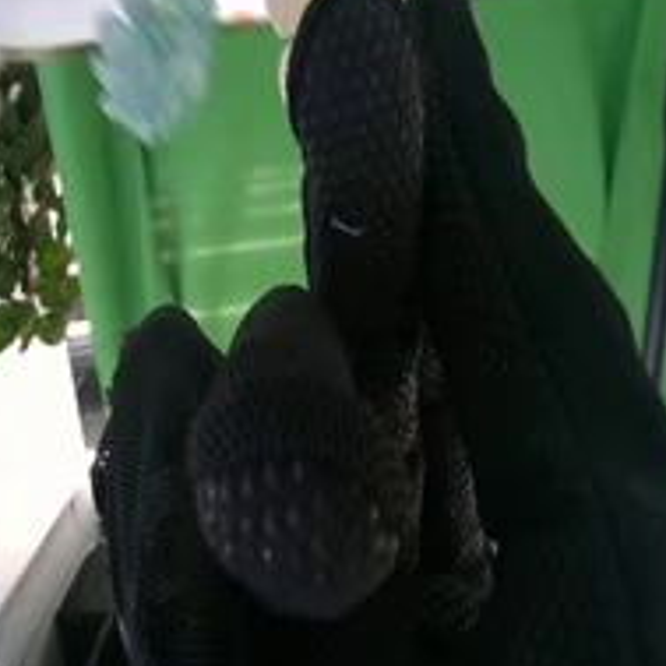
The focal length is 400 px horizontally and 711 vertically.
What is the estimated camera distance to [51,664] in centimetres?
259.3

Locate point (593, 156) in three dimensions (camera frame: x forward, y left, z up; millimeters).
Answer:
(1108, -703, 267)

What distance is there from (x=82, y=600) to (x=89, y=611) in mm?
99

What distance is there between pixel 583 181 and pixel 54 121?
1458mm

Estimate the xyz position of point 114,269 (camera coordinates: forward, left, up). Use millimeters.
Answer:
(1148, 649, 106)

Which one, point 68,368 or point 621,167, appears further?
point 68,368

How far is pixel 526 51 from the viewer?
41.07 inches

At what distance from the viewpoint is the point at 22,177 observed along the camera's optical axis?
2.260 m

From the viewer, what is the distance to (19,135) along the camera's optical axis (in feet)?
7.078

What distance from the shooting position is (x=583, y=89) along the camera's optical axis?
3.517 feet

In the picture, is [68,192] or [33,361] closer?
[68,192]

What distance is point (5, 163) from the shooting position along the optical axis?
7.060ft

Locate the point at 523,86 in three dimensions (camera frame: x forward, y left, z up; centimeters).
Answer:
(106.0, -49.2, 36.0)

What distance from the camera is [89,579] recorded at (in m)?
2.874

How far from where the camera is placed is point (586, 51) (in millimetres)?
1056

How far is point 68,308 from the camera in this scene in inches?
97.38

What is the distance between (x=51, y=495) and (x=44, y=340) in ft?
2.527

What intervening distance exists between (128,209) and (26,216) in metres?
1.728

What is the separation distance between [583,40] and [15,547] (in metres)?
3.284

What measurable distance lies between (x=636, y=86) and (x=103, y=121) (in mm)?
1433

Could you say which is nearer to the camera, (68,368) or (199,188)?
(199,188)
